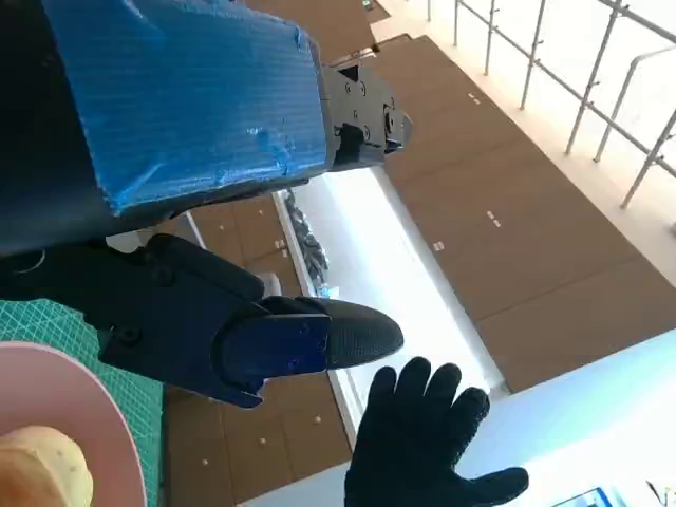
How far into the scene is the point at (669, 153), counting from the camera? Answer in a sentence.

It's 2.25 m away.

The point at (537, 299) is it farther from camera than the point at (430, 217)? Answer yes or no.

no

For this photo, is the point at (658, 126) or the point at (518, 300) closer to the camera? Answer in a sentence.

The point at (518, 300) sits closer.

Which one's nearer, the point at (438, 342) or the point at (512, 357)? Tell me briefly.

Going with the point at (512, 357).

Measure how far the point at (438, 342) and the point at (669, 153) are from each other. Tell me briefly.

Around 1.65 m.

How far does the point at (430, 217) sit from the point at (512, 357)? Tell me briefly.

Around 0.87 m, point to point.

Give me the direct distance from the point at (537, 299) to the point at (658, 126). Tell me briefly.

About 1.30 m, straight-line.

